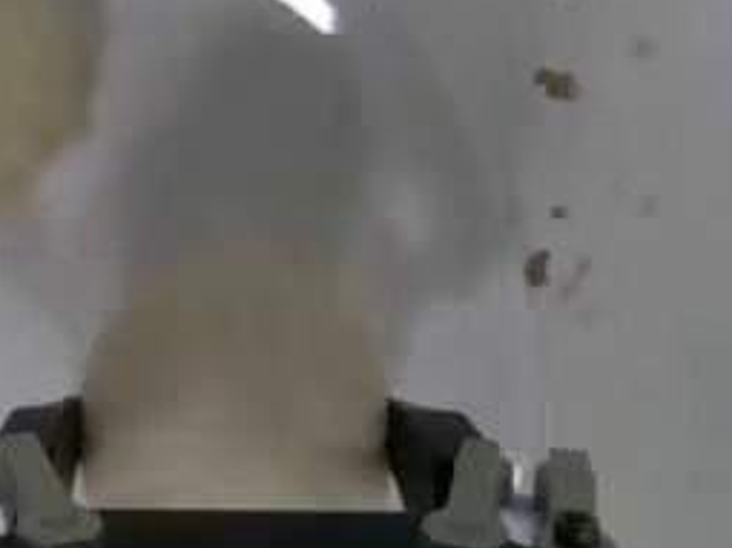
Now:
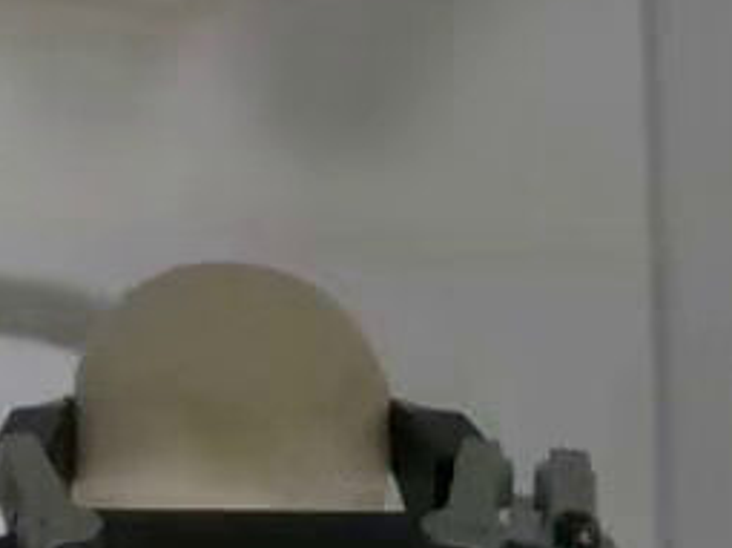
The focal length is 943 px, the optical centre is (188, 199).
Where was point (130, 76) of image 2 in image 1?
out of view
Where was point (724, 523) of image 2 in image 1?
out of view
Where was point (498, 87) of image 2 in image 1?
out of view
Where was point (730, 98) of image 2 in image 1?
out of view
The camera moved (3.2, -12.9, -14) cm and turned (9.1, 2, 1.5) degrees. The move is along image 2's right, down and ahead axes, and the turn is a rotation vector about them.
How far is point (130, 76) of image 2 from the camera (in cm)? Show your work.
Same point in image 1: out of view, so can't triangulate
Depth by eye ≈ 44.4 cm
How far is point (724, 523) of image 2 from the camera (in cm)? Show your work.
Same point in image 1: out of view, so can't triangulate
Depth by eye ≈ 40.7 cm
